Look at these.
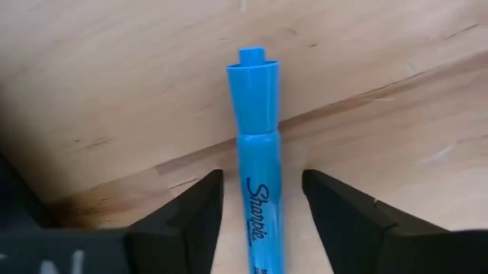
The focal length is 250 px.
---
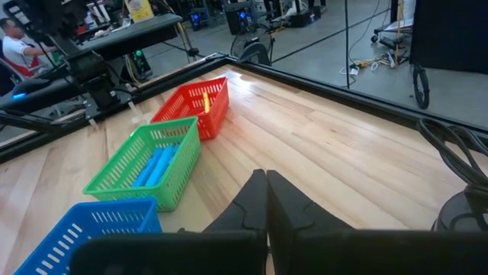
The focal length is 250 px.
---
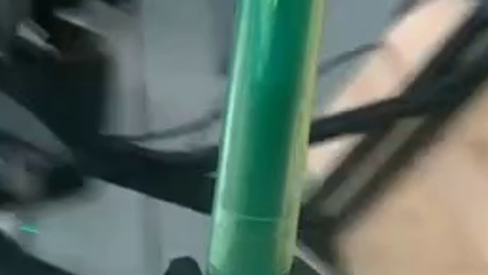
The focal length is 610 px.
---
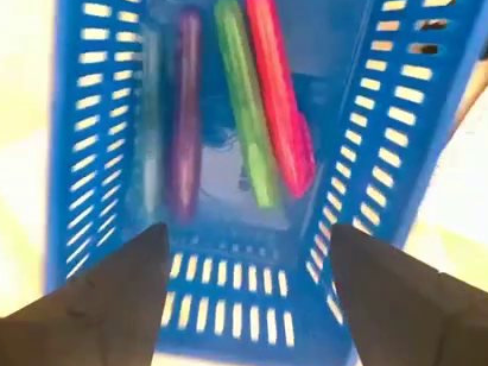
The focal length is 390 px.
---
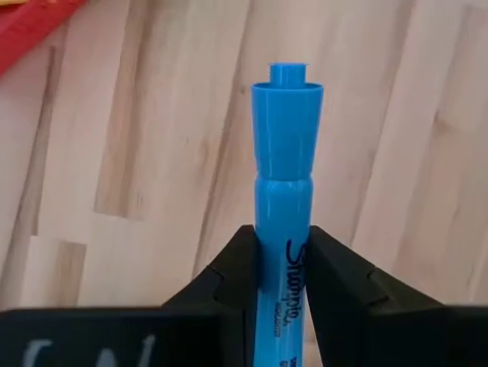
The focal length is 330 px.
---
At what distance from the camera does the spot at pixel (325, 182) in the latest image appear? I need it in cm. 29.7 centimeters
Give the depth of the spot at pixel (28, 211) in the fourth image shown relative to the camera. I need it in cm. 17.8 centimeters
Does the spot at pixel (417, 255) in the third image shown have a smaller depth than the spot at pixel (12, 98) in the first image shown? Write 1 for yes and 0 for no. 0
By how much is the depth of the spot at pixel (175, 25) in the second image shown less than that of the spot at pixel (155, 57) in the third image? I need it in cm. 347.2 centimeters
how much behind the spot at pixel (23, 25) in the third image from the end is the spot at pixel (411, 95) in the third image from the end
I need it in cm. 47.0 centimeters
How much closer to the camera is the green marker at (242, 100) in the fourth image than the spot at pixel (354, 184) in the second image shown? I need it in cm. 12.0 centimeters
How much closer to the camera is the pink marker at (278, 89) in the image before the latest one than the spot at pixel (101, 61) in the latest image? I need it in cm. 11.6 centimeters
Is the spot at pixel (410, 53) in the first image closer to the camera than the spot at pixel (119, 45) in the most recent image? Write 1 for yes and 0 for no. 1
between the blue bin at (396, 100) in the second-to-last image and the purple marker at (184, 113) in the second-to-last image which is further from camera The purple marker
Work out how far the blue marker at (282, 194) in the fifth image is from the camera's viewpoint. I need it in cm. 8.6 centimeters
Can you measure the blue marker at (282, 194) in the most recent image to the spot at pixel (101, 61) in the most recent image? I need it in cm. 24.4 centimeters
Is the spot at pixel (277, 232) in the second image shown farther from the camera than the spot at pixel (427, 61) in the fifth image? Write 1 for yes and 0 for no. 0
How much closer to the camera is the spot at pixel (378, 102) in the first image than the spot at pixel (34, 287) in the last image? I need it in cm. 18.8 centimeters
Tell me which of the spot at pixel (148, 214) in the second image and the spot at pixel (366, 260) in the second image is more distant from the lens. The spot at pixel (148, 214) in the second image
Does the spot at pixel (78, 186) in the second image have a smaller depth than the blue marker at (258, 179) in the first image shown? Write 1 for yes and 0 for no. 0
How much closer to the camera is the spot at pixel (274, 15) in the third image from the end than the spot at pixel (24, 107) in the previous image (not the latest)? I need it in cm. 8.4 centimeters
